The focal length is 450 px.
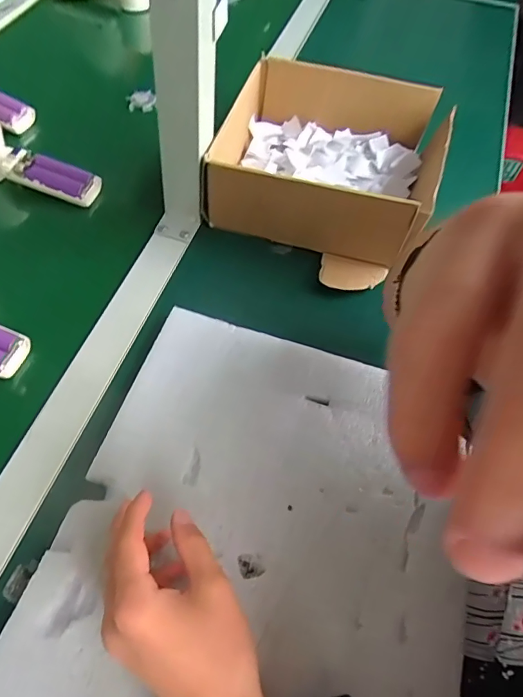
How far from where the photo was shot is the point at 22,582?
272 millimetres

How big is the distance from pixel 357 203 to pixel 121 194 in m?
0.78

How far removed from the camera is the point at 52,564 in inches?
10.86

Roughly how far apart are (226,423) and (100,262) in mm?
293

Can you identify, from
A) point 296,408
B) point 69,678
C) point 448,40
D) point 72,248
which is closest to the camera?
point 69,678

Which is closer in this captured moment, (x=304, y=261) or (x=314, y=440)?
(x=314, y=440)

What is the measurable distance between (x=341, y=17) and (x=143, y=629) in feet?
3.53

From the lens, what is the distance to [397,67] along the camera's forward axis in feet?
3.52

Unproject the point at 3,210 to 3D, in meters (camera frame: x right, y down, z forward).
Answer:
(-0.312, -0.162, 0.542)

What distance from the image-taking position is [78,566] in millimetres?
277

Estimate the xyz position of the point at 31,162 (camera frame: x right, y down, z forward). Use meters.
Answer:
(-0.249, -0.197, 0.498)

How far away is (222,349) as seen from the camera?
0.40 m

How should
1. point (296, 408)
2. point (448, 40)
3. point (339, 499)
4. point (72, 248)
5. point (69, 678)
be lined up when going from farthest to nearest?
point (448, 40), point (72, 248), point (296, 408), point (339, 499), point (69, 678)

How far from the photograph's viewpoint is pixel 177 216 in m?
0.49

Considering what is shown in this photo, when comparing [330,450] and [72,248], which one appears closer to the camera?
[330,450]

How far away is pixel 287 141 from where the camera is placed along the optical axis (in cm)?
57.1

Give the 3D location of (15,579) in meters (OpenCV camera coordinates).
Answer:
(-0.169, 0.159, 0.273)

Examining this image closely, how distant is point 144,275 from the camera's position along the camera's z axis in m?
0.44

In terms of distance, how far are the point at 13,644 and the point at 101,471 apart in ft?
0.41

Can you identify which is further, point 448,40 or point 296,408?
point 448,40

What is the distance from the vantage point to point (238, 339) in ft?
1.32

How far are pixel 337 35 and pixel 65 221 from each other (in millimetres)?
759

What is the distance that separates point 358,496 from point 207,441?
0.396ft
